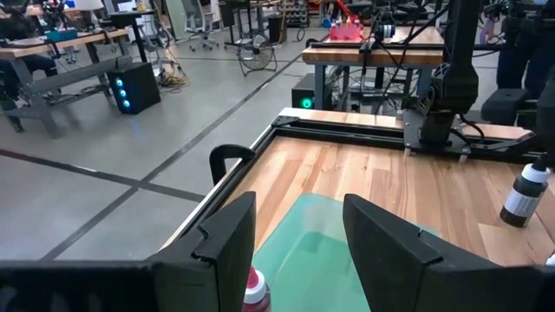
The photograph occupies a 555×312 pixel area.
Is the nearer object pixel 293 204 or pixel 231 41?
pixel 293 204

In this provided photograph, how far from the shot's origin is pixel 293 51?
5.293 metres

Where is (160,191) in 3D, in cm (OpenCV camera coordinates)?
(-84.3, 22.7, 199.4)

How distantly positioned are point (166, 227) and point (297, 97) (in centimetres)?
140.4

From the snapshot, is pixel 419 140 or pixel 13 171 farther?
pixel 13 171

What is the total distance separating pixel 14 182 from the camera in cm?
218.8

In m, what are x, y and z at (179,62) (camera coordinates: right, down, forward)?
(-1.816, -1.747, 5.070)

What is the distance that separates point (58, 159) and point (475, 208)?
10.002 feet

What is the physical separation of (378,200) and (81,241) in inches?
70.16

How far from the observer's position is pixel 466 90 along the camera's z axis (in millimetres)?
520

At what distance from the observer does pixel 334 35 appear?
1725mm

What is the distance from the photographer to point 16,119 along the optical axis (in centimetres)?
296.2

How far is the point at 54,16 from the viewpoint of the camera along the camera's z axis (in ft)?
8.797

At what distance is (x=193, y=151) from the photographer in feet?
8.052

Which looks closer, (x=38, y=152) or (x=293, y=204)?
(x=293, y=204)

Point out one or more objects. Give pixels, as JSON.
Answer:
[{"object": "pink-topped bottle", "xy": [252, 290]}]

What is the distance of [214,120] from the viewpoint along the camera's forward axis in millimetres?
3006

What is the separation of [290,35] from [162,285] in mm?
6387
